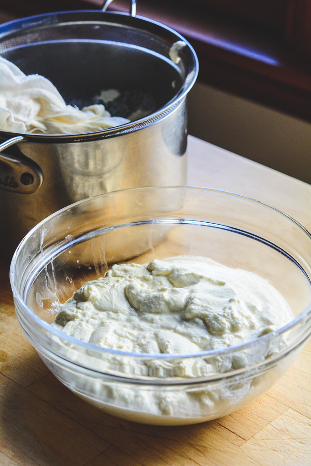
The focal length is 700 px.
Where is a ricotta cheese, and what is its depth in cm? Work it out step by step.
Location: (177, 331)
Endpoints: (46, 362), (293, 318)
Size in pixels = √((293 − 46)² + (362 − 318)²) = 251 px
Physical size ≈ 18.0 cm
Distance = focal length × physical size / size in pixels = 700 × 18.0 / 251 = 50.2 cm
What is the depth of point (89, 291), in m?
0.539
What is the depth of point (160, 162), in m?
0.619
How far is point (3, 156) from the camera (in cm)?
56.9
